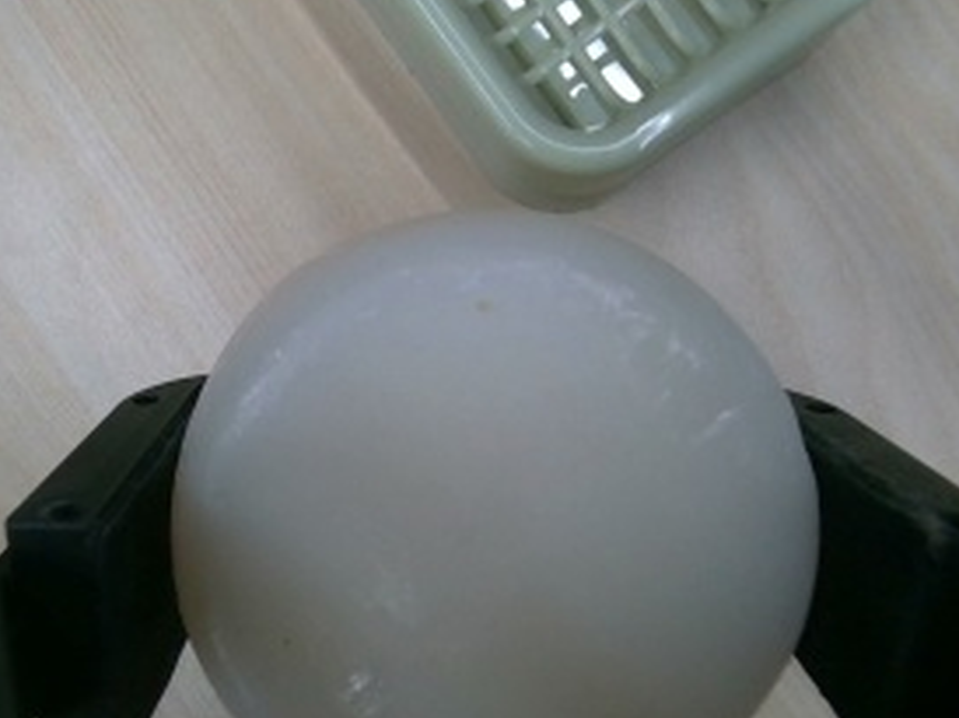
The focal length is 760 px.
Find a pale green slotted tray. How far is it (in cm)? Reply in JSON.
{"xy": [579, 50], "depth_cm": 15.1}
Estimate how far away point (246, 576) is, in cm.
7.5
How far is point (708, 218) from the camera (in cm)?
16.6
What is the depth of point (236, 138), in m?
0.17
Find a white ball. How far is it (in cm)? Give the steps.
Position in the image: (495, 499)
Endpoints: (176, 500), (813, 500)
Apparent size = 813 - 176 = 637 px
Physical size ≈ 6.4 cm
Depth = focal length * physical size / apparent size = 760 * 6.4 / 637 = 7.6 cm
